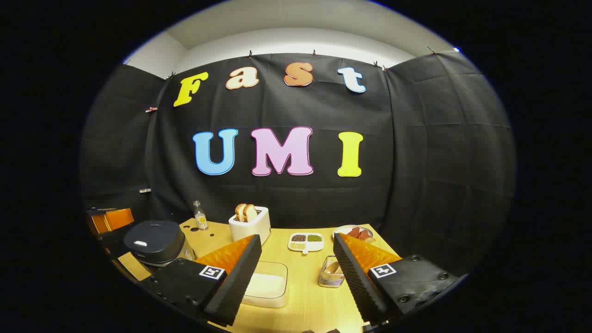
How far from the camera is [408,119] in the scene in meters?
0.792

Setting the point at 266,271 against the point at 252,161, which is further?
the point at 252,161

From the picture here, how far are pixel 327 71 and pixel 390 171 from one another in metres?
0.947

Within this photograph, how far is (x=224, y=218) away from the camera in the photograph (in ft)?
2.715

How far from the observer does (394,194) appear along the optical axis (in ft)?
2.890

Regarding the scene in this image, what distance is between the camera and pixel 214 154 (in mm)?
799

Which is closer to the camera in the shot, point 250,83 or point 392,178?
point 250,83

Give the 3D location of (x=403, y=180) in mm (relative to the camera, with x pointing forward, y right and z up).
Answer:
(828, 732, -80)

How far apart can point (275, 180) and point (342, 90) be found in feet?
2.690

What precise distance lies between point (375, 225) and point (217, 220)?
1.110m

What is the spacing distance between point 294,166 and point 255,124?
1.187 ft

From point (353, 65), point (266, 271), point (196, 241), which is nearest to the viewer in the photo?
point (266, 271)

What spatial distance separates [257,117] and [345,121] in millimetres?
545

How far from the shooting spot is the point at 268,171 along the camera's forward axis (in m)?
0.834

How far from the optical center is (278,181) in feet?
2.756

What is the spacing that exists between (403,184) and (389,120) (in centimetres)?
55.6

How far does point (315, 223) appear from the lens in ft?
2.848

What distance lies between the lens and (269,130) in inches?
32.22

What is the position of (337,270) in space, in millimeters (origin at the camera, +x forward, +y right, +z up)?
(310, 113, -315)

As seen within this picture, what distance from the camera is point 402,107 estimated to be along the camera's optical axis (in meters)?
0.837

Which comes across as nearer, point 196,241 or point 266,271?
point 266,271

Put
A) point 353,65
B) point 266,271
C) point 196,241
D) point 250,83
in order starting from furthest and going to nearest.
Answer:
point 353,65 → point 250,83 → point 196,241 → point 266,271

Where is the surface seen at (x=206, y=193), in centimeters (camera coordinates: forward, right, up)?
(81.0, -58.1, -16.8)
